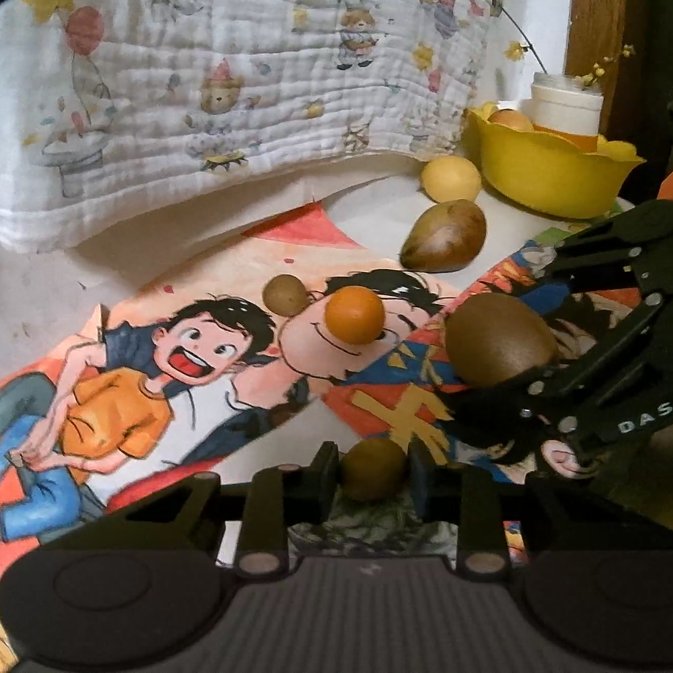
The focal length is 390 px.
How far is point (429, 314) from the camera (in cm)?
25.2
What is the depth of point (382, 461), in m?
0.146
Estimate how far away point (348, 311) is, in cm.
21.1
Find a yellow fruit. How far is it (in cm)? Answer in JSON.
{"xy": [451, 178], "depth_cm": 35.5}
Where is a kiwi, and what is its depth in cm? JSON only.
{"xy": [498, 341], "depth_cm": 17.3}
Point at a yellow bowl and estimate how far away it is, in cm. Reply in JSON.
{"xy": [550, 164], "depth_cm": 31.8}
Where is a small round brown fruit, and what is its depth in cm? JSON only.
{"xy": [373, 468], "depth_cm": 14.5}
